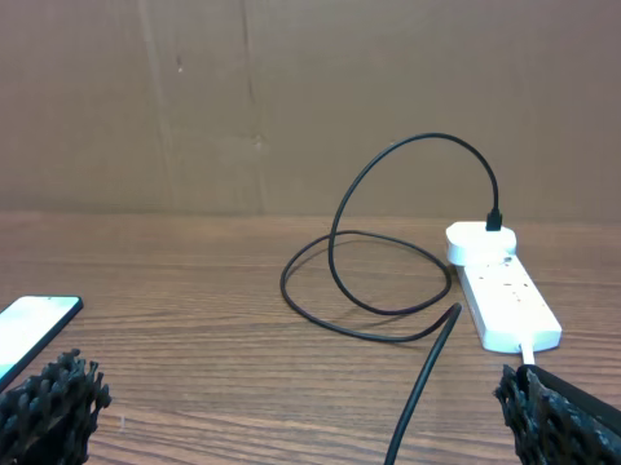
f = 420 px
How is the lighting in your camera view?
Bright and fairly even

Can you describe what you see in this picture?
A black cable loops across a brown wood-grain table to a white plug on a white power strip, with a flat device with a pale screen at the left and dark textured gripper fingers at the lower edges.

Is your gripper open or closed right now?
Open, fingers wide apart

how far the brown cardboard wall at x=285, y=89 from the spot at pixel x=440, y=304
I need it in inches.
Around 13.8 inches, point to point.

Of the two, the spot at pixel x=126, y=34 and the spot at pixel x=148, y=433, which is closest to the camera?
That would be the spot at pixel x=148, y=433.

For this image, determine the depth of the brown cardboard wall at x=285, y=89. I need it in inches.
Depth: 22.7 inches.

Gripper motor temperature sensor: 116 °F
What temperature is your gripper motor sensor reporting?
The gripper motor sensor is reporting 116 °F.

